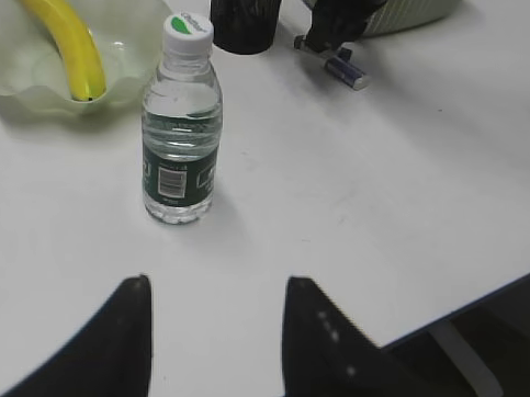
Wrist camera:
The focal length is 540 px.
how wide the bottle at x=180, y=125 is? Roughly is fine. Reply in plain English.

About 55 mm.

Find the depth of the bottle at x=180, y=125. Roughly is fine. Reply in plain English.

Roughly 358 mm from the viewpoint.

